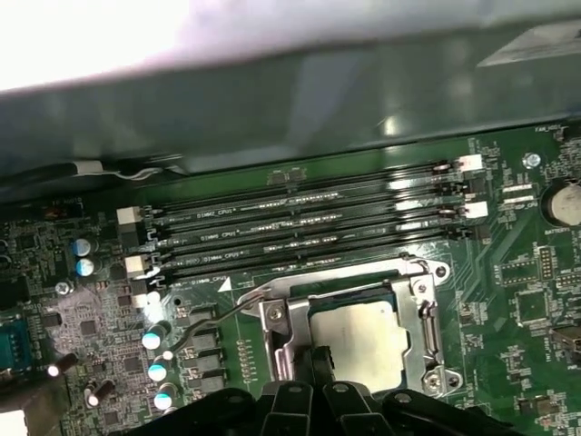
> What's the camera depth reading for the dark metal-framed socket at (425, 300)? Report lengths in millimeters. Return JSON.
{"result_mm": 170}
> What's the z-distance of the cpu at (364, 340) from the camera? Report lengths in millimeters. Return JSON.
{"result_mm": 167}
> Estimate how far from the lens pixel (556, 390) is. Report lengths in millimeters. Return JSON.
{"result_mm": 183}
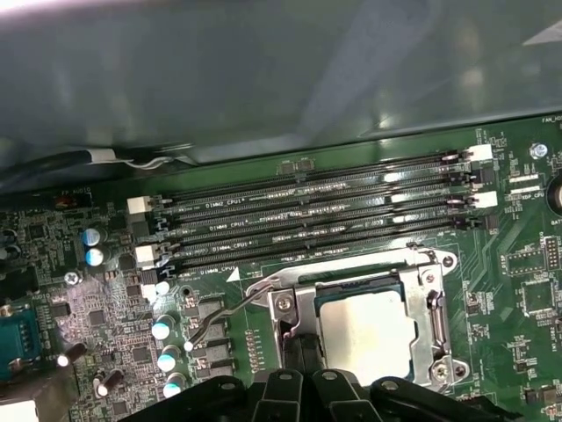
> What's the camera depth reading for the cpu at (366, 325)? Report lengths in millimeters. Return JSON.
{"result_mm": 162}
> What's the z-distance of pixel (447, 212) from the camera? Report lengths in millimeters. Return JSON.
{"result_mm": 165}
> Estimate how far from the lens the lever at (231, 310) is. Report lengths in millimeters. Return JSON.
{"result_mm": 165}
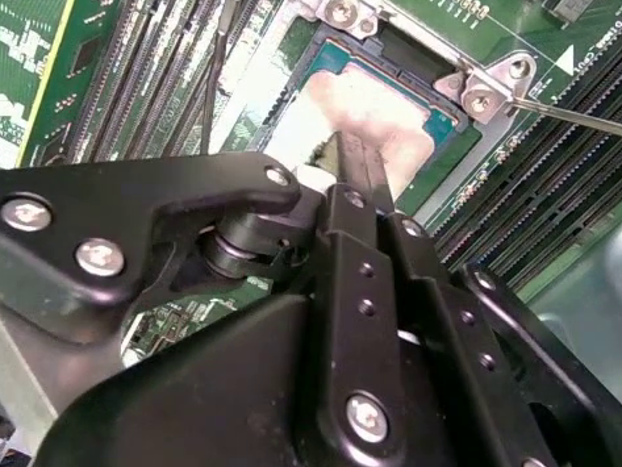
> What's the camera depth reading for the white triangle sign at (567, 59)? Report lengths in millimeters. Return JSON.
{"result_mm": 142}
> What's the z-distance of pixel (275, 368) from the camera? Report lengths in millimeters. Return JSON.
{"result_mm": 75}
> Estimate how far from the lens the cpu at (343, 107) is. Report lengths in millimeters. Return JSON.
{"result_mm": 148}
